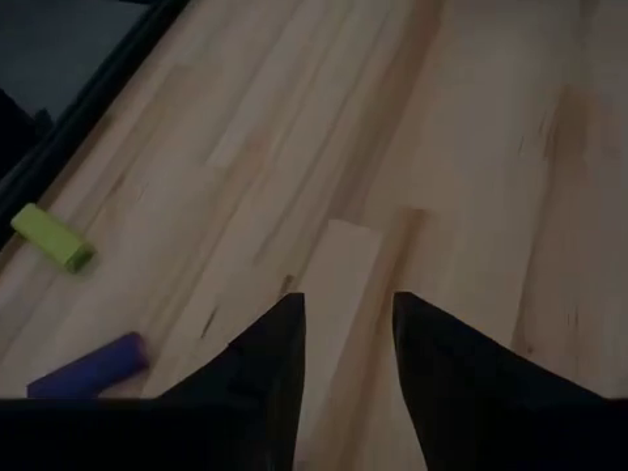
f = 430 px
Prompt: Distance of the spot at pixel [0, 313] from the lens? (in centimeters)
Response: roughly 31.7 centimeters

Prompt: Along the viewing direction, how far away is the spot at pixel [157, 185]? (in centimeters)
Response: roughly 35.2 centimeters

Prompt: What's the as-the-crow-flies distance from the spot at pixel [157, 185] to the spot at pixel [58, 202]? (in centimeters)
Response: roughly 9.2 centimeters

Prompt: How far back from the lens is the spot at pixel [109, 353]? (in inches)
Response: roughly 10.8 inches

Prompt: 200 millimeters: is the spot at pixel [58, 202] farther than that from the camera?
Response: yes

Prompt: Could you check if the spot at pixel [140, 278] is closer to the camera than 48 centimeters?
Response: yes

